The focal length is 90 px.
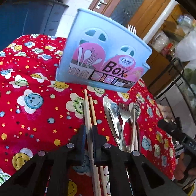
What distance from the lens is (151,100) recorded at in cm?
32.4

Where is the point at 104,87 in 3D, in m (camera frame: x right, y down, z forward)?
(0.013, -0.022, 0.200)

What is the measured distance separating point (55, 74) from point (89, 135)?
14.4 centimetres

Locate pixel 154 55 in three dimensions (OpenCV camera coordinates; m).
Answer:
(0.657, -0.494, 0.848)

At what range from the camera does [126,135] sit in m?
0.158

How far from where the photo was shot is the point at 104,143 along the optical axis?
80 mm

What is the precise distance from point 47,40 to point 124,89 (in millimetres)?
303

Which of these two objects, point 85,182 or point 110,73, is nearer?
point 85,182

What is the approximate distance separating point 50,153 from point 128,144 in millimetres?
134

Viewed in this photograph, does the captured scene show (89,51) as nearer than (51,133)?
No

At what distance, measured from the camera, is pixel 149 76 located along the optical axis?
0.869 meters

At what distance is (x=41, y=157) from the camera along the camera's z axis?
52 millimetres

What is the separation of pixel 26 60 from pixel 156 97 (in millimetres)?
775

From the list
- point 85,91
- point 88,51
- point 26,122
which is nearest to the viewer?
point 26,122

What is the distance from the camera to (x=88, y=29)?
0.101m

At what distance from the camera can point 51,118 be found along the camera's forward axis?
112 mm

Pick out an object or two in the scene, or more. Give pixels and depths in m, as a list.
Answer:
- red patterned cloth [16,105]: 0.089 m
- light blue utensil box [100,58]: 0.140 m
- knife [110,113]: 0.167 m

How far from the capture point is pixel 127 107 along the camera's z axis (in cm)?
19.9
